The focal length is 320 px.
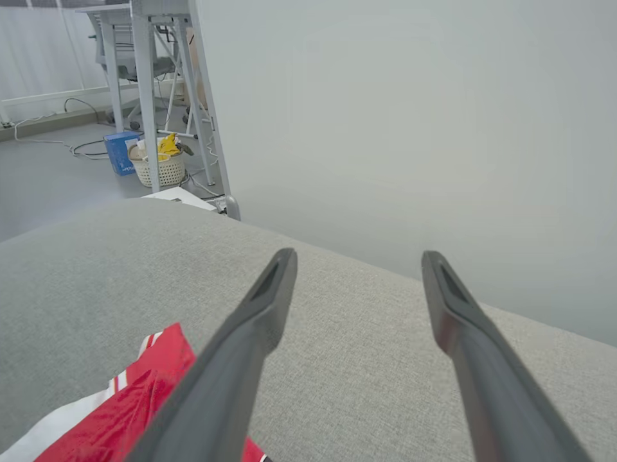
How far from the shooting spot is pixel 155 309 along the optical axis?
368 millimetres

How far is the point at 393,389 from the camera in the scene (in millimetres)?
265

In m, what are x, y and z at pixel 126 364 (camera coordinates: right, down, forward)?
(-0.167, 0.123, 0.309)

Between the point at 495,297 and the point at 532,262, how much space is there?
0.099 meters

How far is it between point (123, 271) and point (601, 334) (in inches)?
28.25

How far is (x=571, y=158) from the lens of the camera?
38.0 cm

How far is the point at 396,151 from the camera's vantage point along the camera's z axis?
1.768 ft

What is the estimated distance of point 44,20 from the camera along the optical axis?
2.245m

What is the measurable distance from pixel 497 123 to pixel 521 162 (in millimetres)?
67

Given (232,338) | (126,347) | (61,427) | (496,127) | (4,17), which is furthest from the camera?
(4,17)

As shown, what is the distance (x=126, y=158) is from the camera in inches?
72.39

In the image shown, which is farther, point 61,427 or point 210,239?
point 210,239

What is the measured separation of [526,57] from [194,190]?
1535 millimetres

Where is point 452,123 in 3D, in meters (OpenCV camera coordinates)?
(0.219, -0.165, 0.460)

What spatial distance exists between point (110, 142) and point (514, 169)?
6.306 ft

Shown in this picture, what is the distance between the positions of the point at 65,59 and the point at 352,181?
2.831m

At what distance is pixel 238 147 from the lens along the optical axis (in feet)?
2.675

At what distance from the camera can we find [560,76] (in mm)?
352

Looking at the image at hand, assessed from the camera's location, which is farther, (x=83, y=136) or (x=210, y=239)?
(x=83, y=136)

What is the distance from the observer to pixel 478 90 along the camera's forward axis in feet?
1.369

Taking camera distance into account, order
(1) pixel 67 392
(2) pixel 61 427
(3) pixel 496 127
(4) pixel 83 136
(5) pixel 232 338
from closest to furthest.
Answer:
1. (5) pixel 232 338
2. (2) pixel 61 427
3. (1) pixel 67 392
4. (3) pixel 496 127
5. (4) pixel 83 136

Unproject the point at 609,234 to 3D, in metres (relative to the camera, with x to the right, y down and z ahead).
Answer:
(0.422, 0.005, 0.389)

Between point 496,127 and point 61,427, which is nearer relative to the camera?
point 61,427
